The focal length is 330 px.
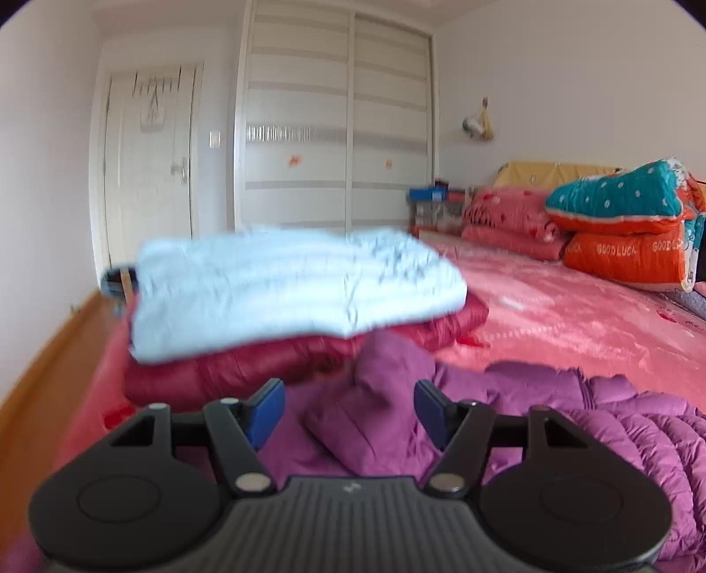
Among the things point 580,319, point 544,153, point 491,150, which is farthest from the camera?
point 491,150

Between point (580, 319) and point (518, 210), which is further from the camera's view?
point (518, 210)

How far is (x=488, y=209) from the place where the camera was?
4.896 feet

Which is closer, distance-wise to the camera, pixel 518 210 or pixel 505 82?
pixel 518 210

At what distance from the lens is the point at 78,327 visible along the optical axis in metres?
1.55

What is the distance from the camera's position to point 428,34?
2079mm

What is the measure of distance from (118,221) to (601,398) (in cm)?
283.8

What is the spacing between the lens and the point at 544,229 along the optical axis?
3.880 feet

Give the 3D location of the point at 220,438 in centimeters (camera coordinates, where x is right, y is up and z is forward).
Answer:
(-3.3, -3.3, 7.5)

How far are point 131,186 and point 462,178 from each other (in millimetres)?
2559

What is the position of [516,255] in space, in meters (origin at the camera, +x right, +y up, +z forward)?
(0.763, 0.250, 1.360)

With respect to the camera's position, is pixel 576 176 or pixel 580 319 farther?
pixel 576 176

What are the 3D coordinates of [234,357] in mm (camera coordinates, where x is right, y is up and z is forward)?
(-115, -47, 311)

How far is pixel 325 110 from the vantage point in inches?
79.72

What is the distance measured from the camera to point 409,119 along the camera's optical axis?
230.2 centimetres

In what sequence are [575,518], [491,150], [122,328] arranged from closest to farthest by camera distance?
1. [575,518]
2. [122,328]
3. [491,150]

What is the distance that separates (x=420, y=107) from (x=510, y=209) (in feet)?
5.05

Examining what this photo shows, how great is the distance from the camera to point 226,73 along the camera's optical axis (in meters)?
2.00

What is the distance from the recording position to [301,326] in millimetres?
328

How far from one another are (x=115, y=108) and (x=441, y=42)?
2.75m

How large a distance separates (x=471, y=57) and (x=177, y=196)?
2.54 m

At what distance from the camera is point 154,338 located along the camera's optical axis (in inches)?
10.58

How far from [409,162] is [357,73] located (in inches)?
33.15
